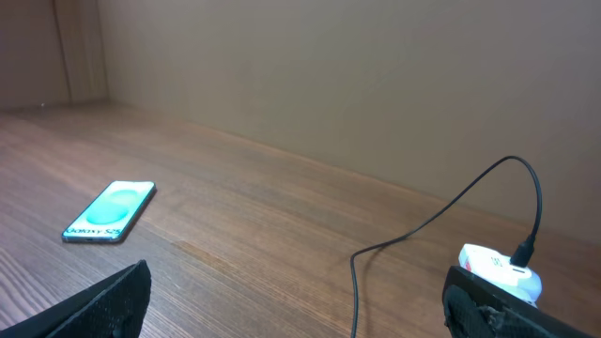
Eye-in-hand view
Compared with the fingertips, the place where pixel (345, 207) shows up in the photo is higher.
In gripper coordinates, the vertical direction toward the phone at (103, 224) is down.
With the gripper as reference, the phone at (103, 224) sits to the left.
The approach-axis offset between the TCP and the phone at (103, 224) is 24.8 cm.
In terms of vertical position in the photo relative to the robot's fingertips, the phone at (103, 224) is further up.
